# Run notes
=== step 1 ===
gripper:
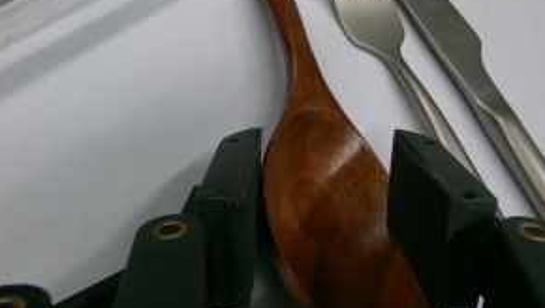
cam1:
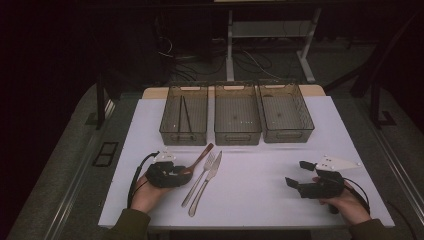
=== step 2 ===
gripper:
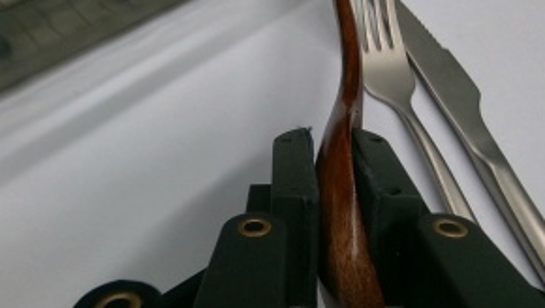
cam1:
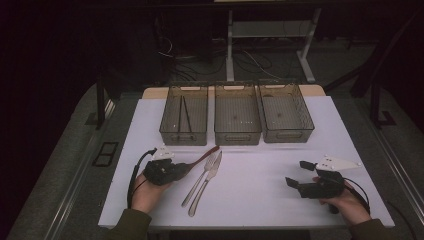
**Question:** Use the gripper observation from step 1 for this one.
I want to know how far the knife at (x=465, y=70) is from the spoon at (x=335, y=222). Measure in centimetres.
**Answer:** 8.6 cm

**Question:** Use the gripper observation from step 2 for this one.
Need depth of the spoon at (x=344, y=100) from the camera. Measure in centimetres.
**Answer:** 10.3 cm

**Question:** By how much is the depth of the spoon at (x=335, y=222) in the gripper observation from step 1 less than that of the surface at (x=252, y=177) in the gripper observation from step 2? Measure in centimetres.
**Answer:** 5.4 cm

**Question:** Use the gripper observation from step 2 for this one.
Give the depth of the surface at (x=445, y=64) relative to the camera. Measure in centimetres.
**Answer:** 17.1 cm

